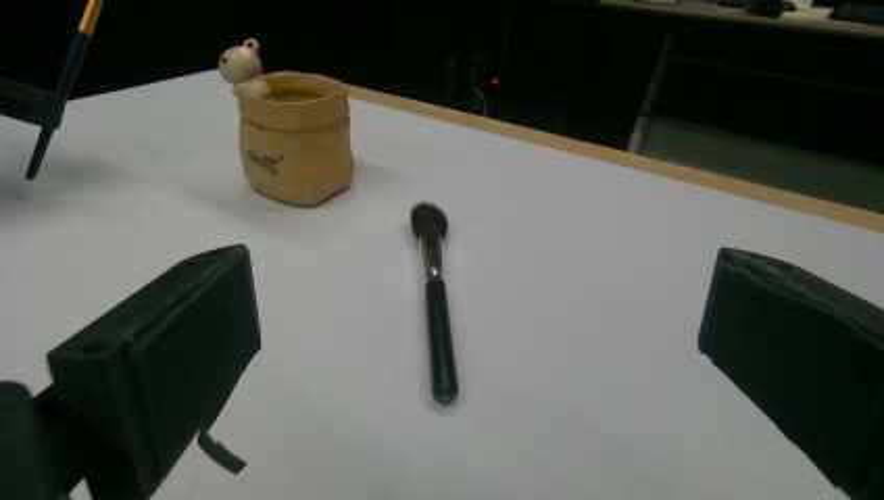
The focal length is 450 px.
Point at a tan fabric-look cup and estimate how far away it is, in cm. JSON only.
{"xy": [295, 134], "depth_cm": 29.9}
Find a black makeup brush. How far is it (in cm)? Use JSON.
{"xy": [434, 303], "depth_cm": 23.5}
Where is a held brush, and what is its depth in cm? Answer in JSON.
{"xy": [65, 71], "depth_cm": 30.6}
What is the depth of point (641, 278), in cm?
28.0
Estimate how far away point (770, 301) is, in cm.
7.5
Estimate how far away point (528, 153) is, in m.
0.439
